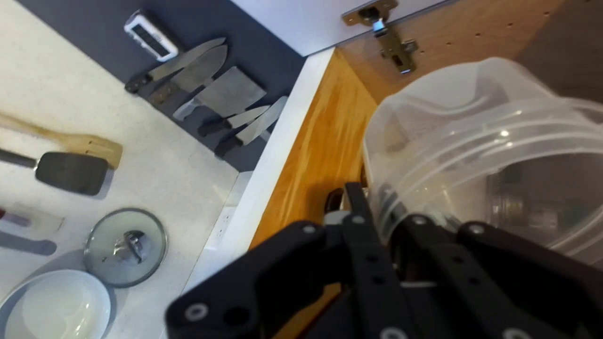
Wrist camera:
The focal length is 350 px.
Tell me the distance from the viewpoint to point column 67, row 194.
0.682 metres
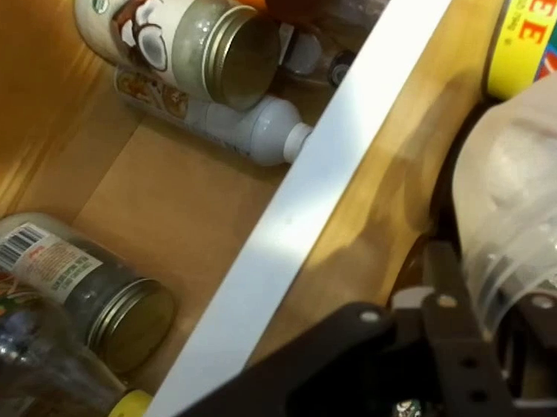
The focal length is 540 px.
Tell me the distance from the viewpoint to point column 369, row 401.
0.119 metres
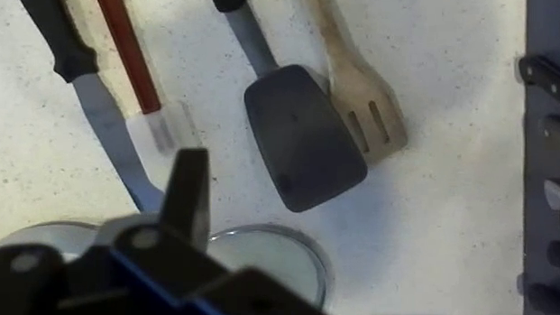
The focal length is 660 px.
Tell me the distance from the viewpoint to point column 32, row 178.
0.551 metres
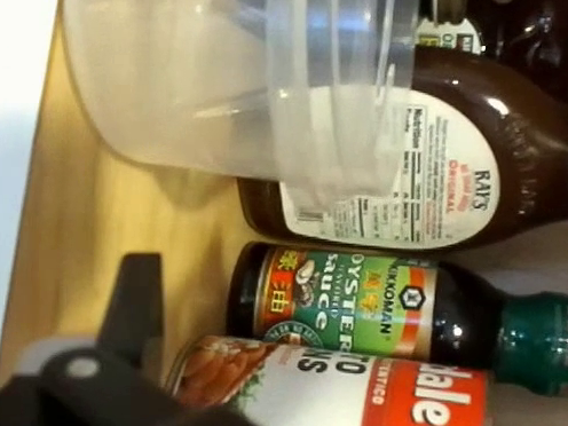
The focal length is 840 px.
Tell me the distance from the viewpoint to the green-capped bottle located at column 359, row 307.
0.353 metres
